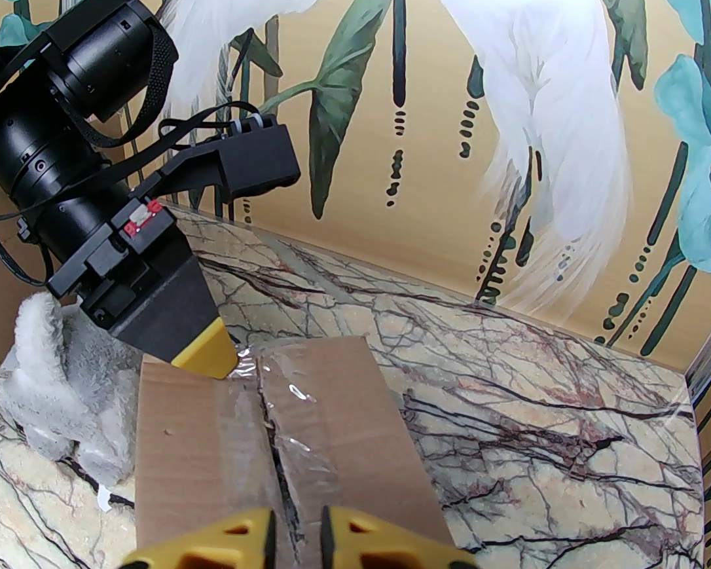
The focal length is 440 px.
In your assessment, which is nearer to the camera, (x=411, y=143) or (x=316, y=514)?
(x=316, y=514)

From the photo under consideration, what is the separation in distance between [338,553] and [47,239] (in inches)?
7.72

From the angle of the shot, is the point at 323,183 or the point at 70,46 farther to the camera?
the point at 323,183

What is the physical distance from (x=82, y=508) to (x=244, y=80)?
0.57m

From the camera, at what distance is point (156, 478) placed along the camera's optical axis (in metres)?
0.17

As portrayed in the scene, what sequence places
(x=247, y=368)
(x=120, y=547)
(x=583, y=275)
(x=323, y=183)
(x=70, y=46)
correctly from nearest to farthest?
(x=70, y=46)
(x=247, y=368)
(x=120, y=547)
(x=583, y=275)
(x=323, y=183)

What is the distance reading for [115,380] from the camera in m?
0.27

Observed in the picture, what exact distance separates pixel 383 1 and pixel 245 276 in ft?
1.30

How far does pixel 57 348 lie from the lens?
0.24m

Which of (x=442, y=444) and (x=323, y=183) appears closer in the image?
(x=442, y=444)

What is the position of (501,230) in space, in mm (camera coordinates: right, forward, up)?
(193, 554, 69)

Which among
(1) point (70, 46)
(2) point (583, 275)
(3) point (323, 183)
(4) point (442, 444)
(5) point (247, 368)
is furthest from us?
(3) point (323, 183)

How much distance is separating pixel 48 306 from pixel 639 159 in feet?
2.01

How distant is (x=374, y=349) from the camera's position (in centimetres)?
49.1

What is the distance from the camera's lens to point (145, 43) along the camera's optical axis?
7.04 inches

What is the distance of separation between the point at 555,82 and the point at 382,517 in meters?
0.48

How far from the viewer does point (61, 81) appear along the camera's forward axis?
0.16 m

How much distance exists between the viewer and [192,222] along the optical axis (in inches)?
25.90

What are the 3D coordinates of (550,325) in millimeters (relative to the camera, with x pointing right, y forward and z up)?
(282, 584, -60)

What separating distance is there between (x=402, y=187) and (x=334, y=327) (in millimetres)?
207

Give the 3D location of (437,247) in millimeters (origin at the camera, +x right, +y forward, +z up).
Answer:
(113, 602, 50)

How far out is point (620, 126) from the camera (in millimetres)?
422

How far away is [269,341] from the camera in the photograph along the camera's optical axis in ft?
1.57
